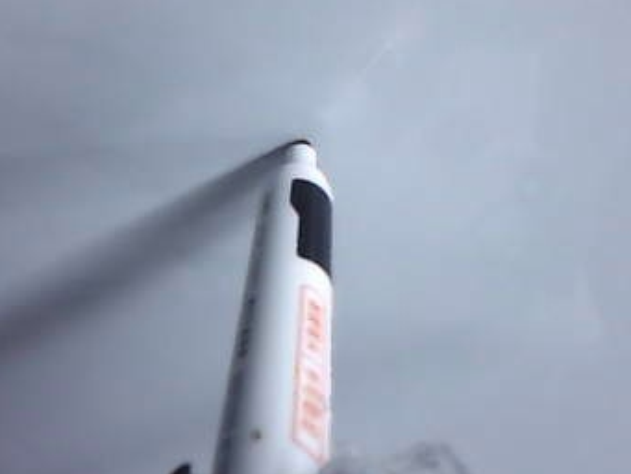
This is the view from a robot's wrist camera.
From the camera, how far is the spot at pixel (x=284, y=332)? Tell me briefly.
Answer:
Maybe 12.1 cm.
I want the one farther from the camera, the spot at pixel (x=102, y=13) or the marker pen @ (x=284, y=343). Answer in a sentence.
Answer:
That would be the spot at pixel (x=102, y=13).
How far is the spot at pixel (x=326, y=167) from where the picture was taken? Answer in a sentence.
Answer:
The camera is 20.1 cm from the spot at pixel (x=326, y=167).
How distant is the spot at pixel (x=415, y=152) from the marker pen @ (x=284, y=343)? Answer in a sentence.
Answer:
I get 9.1 cm.
